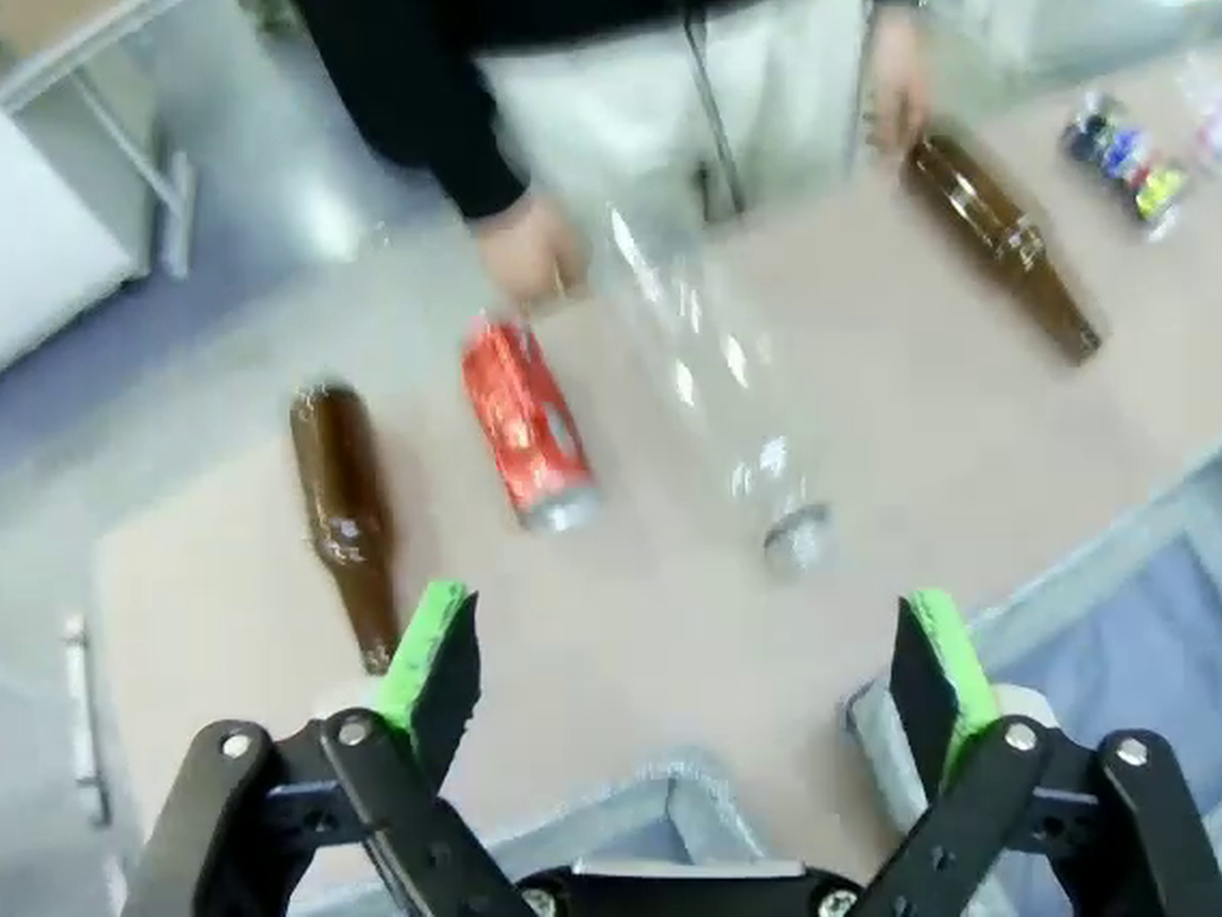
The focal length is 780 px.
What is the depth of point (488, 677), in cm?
44.3
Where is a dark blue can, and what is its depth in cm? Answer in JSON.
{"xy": [1119, 155], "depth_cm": 49.5}
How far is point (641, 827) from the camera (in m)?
0.377
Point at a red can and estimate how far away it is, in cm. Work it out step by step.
Pixel: (525, 424)
Edge pixels: (482, 315), (567, 524)
Apparent size = √((567 - 482)² + (524 - 315)²) = 226 px
Physical size ≈ 14.5 cm
Depth = focal length × physical size / apparent size = 780 × 14.5 / 226 = 50.0 cm
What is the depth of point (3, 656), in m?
1.503
